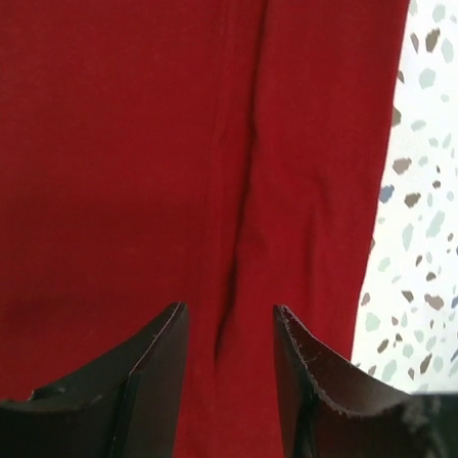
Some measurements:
Tell me the distance between the camera and the red cloth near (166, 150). Answer in meters. Tell me briefly. -> Roughly 0.207 m from the viewpoint.
Side of the red cloth with respect to the end effector: left or right? Tell me briefly. -> left
